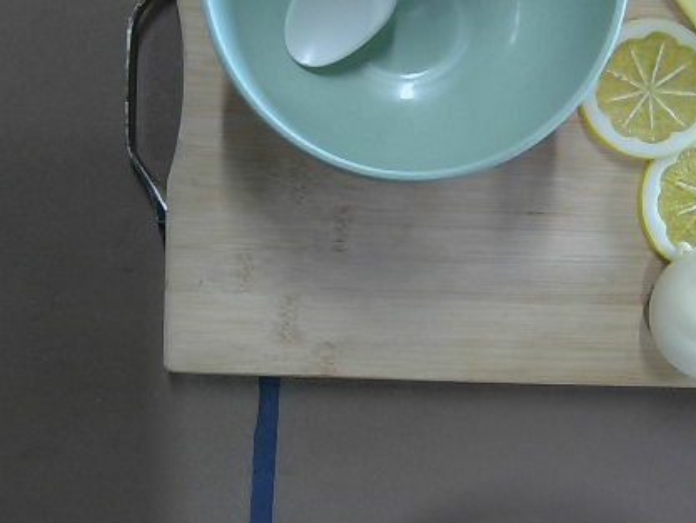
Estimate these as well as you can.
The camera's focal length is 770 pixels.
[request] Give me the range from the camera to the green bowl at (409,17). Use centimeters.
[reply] 30.0 centimeters
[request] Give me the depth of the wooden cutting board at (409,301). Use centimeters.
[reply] 32.7 centimeters
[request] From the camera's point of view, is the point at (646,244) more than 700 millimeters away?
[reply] no
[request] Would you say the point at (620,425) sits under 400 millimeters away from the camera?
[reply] yes
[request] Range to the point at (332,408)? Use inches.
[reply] 13.2 inches
